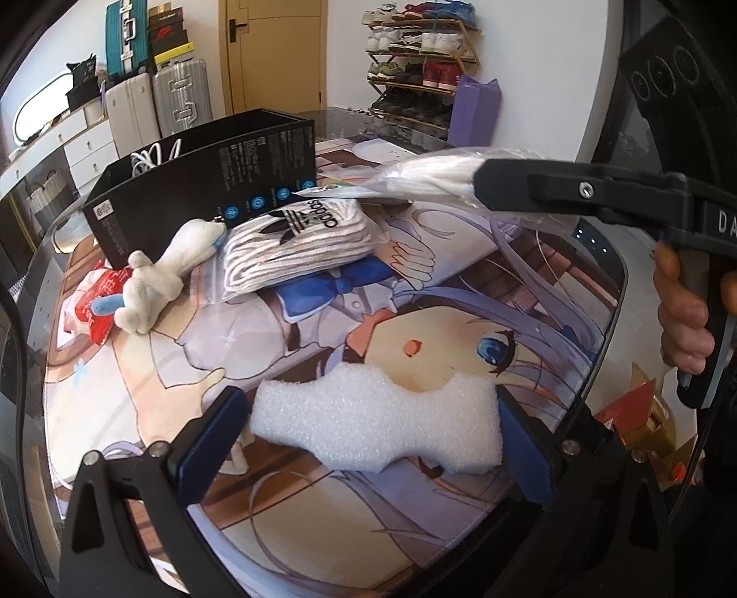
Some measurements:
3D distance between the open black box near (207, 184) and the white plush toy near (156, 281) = 7 cm
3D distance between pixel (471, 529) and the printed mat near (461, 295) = 14 cm
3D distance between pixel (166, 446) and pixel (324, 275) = 13 cm
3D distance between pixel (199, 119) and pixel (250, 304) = 184 cm
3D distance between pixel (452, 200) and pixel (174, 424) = 16 cm
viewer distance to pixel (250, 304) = 16 cm
